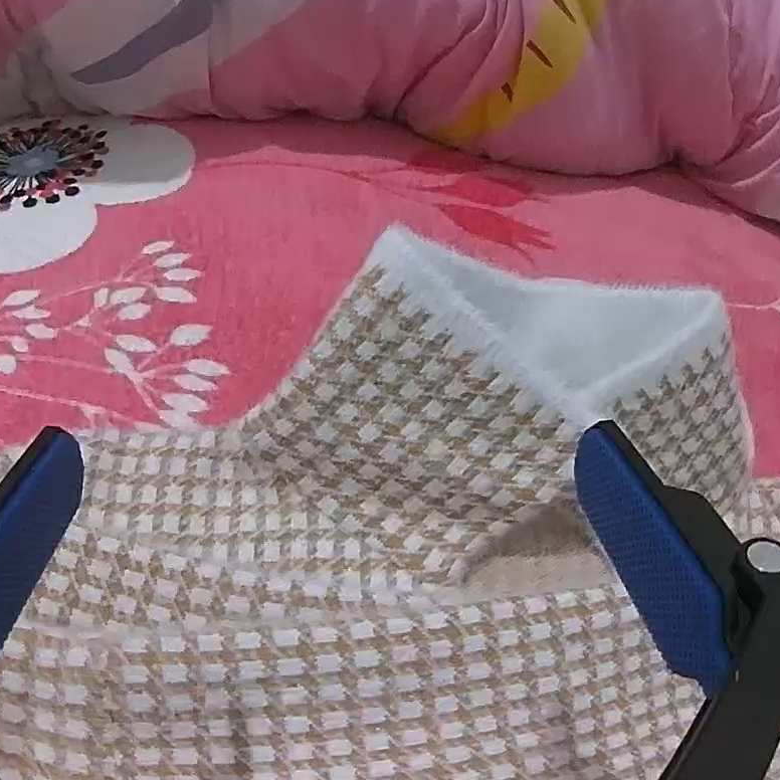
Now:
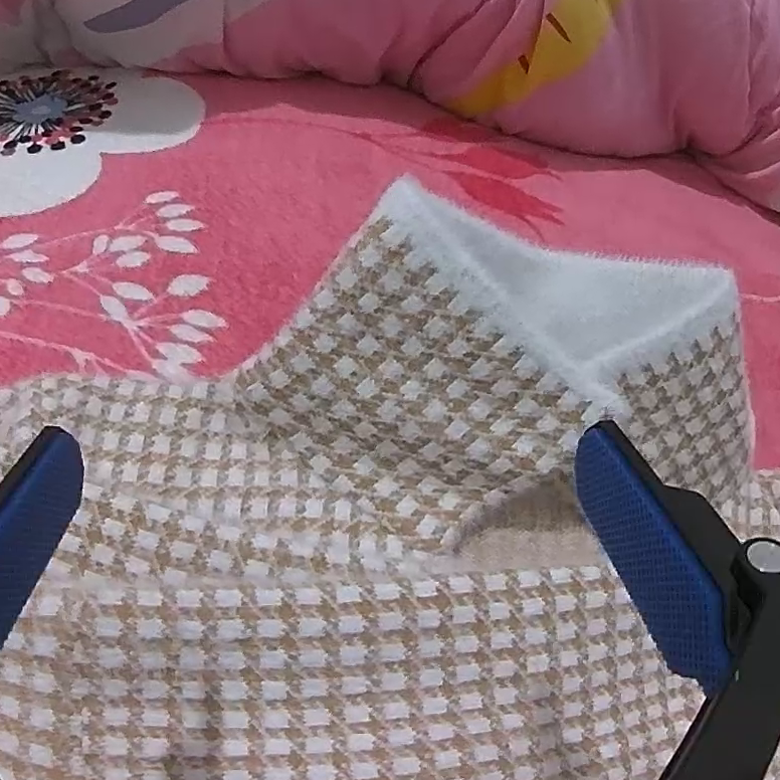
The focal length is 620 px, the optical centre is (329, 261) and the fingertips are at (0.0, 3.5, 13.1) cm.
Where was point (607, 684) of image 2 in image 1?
[617, 699]
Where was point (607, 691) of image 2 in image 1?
[617, 705]
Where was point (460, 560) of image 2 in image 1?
[468, 590]
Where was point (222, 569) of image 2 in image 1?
[240, 612]
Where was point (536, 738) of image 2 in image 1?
[550, 755]
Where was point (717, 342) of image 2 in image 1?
[708, 363]
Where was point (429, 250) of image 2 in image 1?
[422, 297]
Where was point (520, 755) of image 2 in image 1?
[535, 772]
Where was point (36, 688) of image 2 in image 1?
[69, 734]
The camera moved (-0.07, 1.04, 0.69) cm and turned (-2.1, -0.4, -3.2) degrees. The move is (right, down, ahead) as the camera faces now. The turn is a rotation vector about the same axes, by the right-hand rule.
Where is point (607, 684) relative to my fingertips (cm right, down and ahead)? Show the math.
In image 1: (617, 699)
Lens distortion: too large to triangulate
Depth by eye ≈ 16.3 cm
Right of the camera ≈ 9.7 cm
Down from the camera ≈ 14.8 cm
Offset = (right, down, depth) − fingertips = (9.7, 14.8, 16.3) − (0.0, 3.5, 13.1) = (9.7, 11.3, 3.2) cm
Would the fingertips close on that exact spot? no
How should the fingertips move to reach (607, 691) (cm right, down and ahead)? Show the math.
In image 1: (617, 705)
Lens distortion: too large to triangulate
Depth by eye ≈ 16.1 cm
Right of the camera ≈ 9.7 cm
Down from the camera ≈ 15.0 cm
Offset = (right, down, depth) − fingertips = (9.7, 15.0, 16.1) − (0.0, 3.5, 13.1) = (9.7, 11.5, 3.0) cm
Would the fingertips close on that exact spot? no
